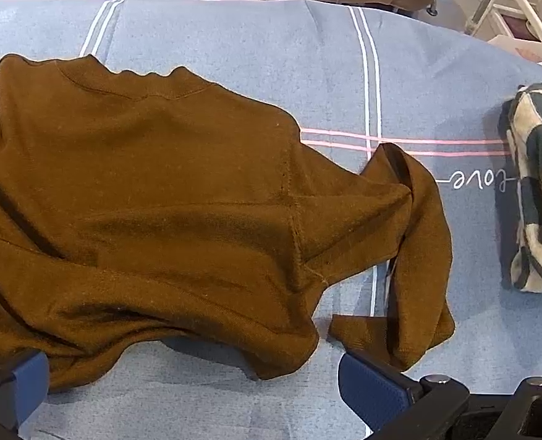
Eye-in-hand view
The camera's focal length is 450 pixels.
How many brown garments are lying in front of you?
Just one
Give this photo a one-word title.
Laundry
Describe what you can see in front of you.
A brown long-sleeved top is lying rumpled on a blue sheet with white and pink lines, with one sleeve folded back on itself. At the right edge is part of a patterned fabric item in dark and light colours. My gripper's dark fingers with blue pads show at the bottom of the view.
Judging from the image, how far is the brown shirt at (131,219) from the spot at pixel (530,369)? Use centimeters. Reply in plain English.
distance from the brown shirt at (131,219) to the spot at pixel (530,369) is roughly 40 centimetres
